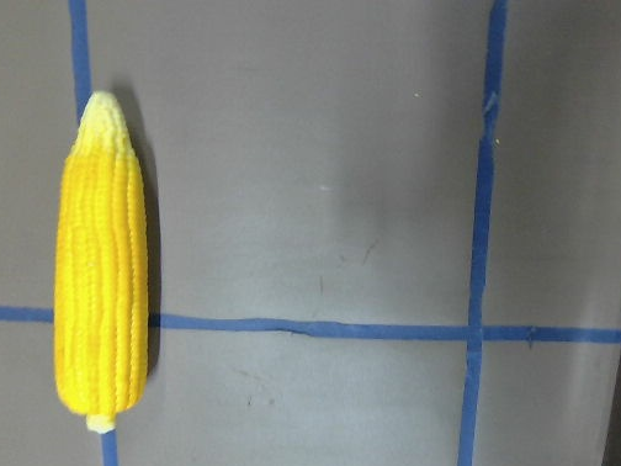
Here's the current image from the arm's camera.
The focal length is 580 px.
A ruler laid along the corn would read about 202 millimetres.
